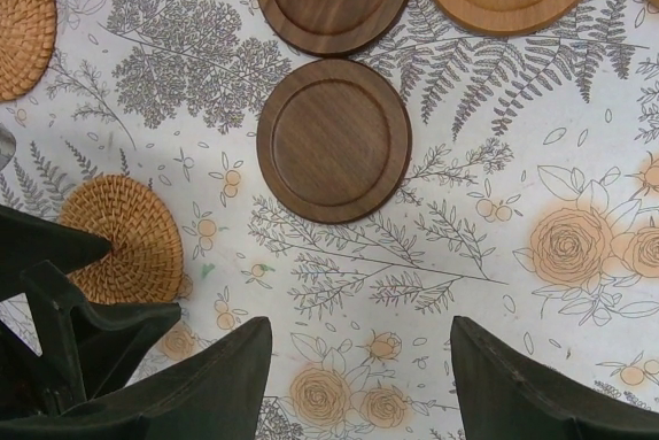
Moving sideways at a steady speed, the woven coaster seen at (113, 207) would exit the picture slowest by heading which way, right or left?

right

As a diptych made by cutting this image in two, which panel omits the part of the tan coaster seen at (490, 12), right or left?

left

